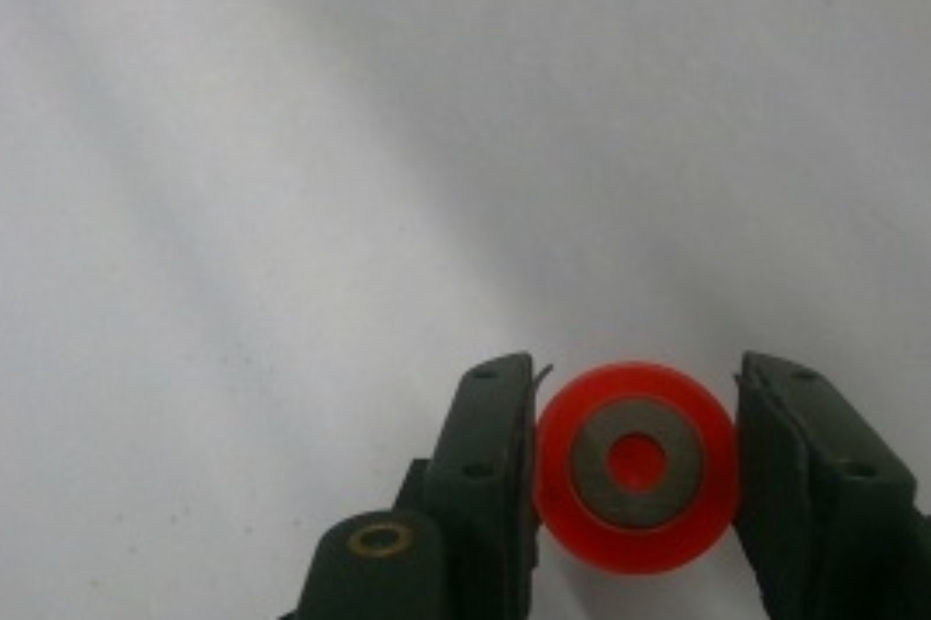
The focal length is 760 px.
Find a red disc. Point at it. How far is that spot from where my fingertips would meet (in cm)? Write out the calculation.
Where the fingertips would meet: at (636, 443), depth ~ 11.2 cm
Red disc: at (621, 548), depth ~ 8.6 cm
Ahead = object depth - fingertip depth = 8.6 - 11.2 = -2.6 cm
Right of the fingertips ~ -0.4 cm
Down from the fingertips ~ 1.0 cm
Distance = sqrt(ahead**2 + right**2 + down**2) = sqrt((-2.6)**2 + (-0.4)**2 + 1.0**2) = 2.8 cm
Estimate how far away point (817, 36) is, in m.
0.157
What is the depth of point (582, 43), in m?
0.157
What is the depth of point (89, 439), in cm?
13.2
